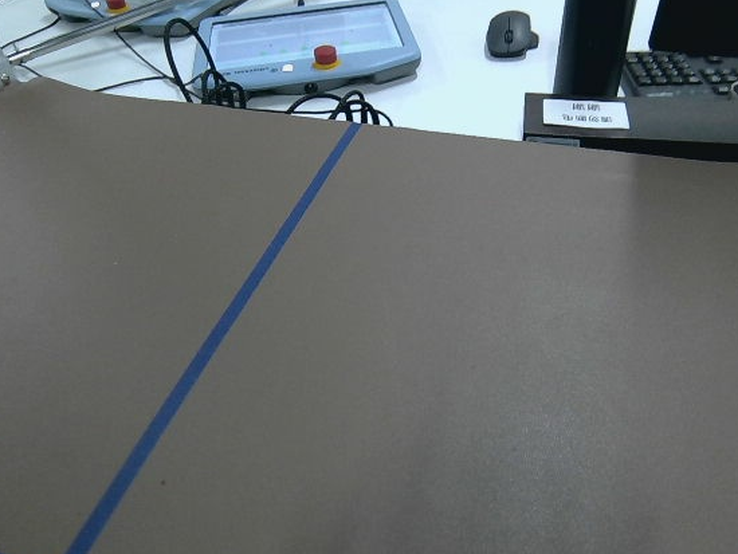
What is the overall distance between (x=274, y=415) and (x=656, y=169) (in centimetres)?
34.2

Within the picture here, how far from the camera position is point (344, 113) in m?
0.690

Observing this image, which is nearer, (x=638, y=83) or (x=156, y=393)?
(x=156, y=393)

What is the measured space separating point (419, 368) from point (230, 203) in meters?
0.214

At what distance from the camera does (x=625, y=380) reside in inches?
13.30

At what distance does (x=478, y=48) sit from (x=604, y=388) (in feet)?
2.118

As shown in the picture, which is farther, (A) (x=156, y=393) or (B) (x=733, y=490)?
(A) (x=156, y=393)

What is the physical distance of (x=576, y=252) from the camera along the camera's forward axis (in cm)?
41.2

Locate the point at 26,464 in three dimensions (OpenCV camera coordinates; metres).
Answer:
(-0.179, 0.098, 0.331)

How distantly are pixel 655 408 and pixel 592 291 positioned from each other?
87mm

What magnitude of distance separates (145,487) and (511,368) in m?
0.203

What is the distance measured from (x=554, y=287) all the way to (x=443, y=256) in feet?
0.250

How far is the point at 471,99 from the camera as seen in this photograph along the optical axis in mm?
757

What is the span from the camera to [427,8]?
38.16 inches

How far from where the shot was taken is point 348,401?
1.125 ft

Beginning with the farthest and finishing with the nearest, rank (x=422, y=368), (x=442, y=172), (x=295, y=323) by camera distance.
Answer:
(x=442, y=172), (x=295, y=323), (x=422, y=368)

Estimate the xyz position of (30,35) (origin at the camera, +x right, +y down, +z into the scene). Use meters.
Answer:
(-0.527, -0.376, 0.971)

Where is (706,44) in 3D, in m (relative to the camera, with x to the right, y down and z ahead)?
(0.292, -0.201, 0.520)

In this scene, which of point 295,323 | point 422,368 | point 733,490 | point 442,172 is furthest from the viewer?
point 442,172

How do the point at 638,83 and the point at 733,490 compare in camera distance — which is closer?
the point at 733,490

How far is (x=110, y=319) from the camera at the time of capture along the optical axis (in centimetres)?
40.1

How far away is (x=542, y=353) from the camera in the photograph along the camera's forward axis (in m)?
0.356

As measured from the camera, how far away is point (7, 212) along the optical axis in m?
0.491
